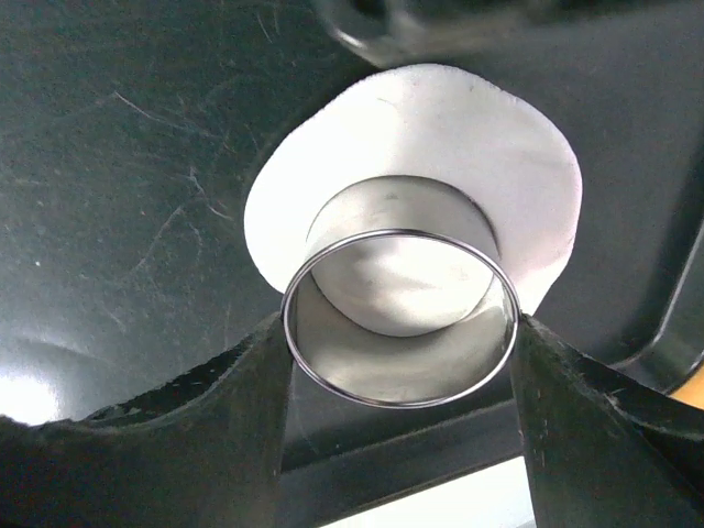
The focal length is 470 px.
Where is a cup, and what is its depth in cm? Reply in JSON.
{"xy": [399, 303], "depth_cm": 16.4}
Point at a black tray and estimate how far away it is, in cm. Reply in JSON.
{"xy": [121, 105], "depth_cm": 11.8}
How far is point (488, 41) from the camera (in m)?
0.140
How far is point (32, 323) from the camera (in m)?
0.144
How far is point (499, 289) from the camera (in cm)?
15.3
